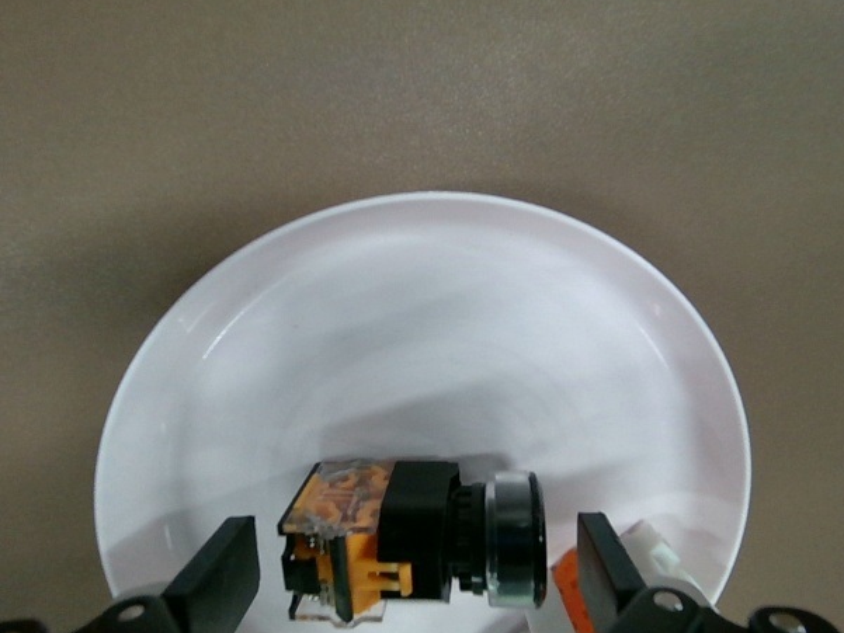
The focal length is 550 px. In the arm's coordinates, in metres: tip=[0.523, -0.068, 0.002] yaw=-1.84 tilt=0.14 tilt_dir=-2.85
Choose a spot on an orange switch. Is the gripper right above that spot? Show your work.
Orange switch: pixel (412, 538)
Going straight down, the gripper lands at: (416, 524)
Gap right in the picture ≈ -0.001 m
Gap up in the picture ≈ 0.011 m (as if seen from straight overhead; perspective puts the point's pixel below the landing spot)
Picture right, in the arm's axes = (cos(yaw), sin(yaw)) = (cos(-1.84), sin(-1.84)) = (-0.266, -0.964)
Picture up, in the arm's axes = (-sin(yaw), cos(yaw)) = (0.964, -0.266)
Move = gap right * picture right + gap up * picture up = -0.001 * (-0.266, -0.964) + 0.011 * (0.964, -0.266) = (0.011, -0.002) m
New position = tip + move = (0.523, -0.068) + (0.011, -0.002) = (0.534, -0.070) m
Length of the move = sqrt(0.011^2 + (-0.002)^2) = 0.011 m
Lined up (within 0.02 m)? 0.011 < 0.02, so yes
